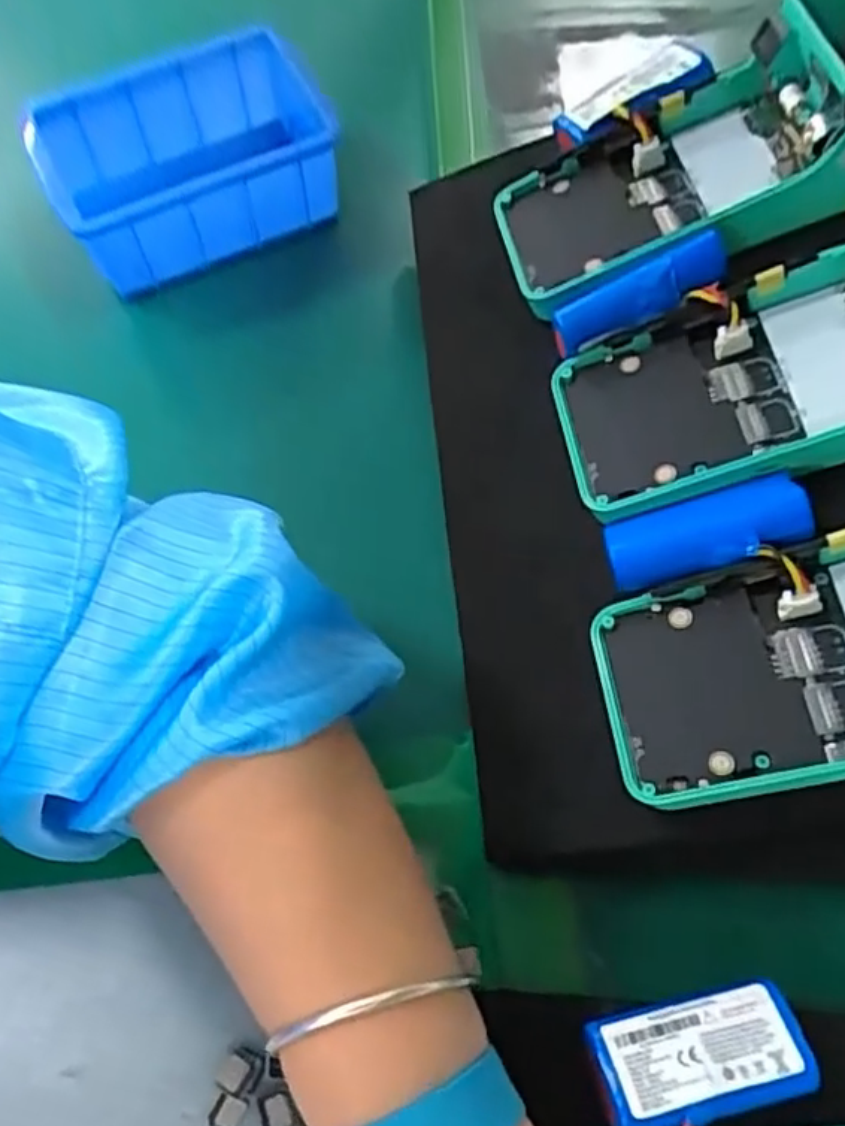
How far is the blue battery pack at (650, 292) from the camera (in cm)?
32.2
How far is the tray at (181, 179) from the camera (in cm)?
42.9
